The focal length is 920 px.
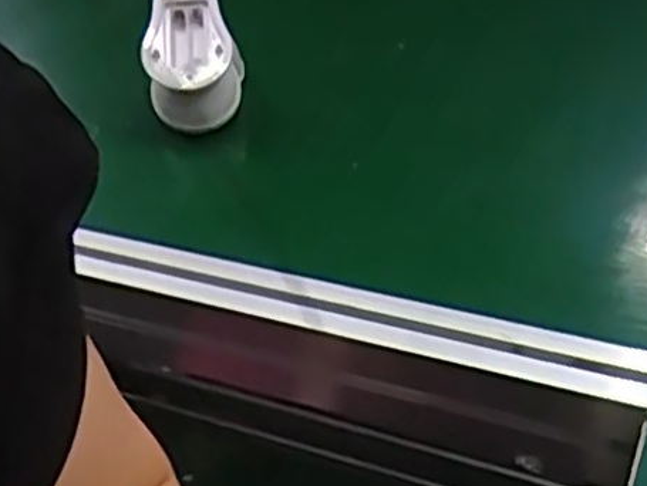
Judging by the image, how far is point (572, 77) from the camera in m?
0.752

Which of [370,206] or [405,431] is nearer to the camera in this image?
[405,431]

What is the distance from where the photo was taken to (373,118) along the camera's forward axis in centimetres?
103.6

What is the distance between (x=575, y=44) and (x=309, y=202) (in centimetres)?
49.1

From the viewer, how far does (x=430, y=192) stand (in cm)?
100.2

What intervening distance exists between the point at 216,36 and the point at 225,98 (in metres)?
0.048

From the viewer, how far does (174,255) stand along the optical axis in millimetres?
529

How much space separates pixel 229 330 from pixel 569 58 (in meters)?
0.399

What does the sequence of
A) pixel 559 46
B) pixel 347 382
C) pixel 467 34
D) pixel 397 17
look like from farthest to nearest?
1. pixel 397 17
2. pixel 467 34
3. pixel 559 46
4. pixel 347 382

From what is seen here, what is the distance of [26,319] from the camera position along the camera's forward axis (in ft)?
0.856

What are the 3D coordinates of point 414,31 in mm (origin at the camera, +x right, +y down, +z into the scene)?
(96, -222, 972)

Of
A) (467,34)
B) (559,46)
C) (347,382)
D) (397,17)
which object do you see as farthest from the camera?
(397,17)

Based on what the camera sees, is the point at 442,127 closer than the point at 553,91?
No

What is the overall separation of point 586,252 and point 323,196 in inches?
15.32

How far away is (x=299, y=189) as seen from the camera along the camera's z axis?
1.170 m

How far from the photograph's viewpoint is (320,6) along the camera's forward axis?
3.516ft

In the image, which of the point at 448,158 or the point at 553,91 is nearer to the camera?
the point at 553,91

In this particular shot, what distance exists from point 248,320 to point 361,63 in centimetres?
60.3

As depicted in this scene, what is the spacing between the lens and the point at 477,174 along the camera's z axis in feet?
3.065

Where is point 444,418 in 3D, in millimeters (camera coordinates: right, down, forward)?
(64, 92, 476)

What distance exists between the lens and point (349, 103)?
106.1 cm

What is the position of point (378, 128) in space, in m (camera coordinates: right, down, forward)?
(0.062, -0.128, 1.031)

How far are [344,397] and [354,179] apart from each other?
60.3 centimetres
